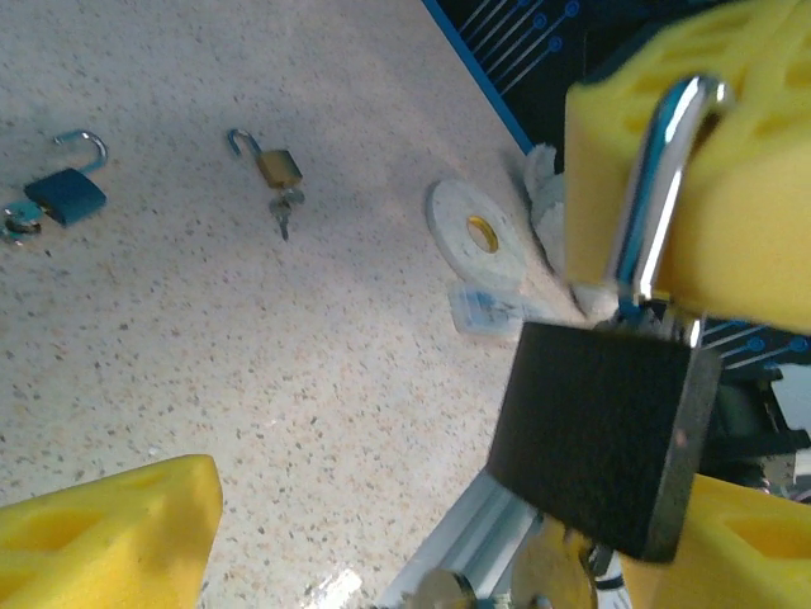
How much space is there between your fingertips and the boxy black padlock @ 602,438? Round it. 4cm
